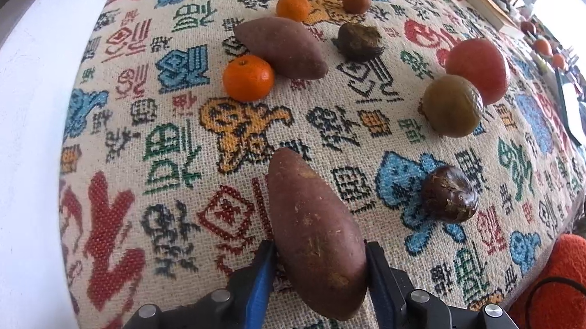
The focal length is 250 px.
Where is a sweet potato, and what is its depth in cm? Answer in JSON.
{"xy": [320, 245], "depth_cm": 9.9}
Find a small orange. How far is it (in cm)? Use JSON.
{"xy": [249, 76], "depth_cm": 14.4}
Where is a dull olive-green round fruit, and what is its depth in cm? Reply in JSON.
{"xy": [452, 106], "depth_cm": 15.7}
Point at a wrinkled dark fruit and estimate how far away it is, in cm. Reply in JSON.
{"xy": [450, 198], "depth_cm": 13.6}
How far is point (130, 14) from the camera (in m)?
0.178
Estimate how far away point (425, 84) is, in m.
0.210
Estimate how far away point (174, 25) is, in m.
0.180
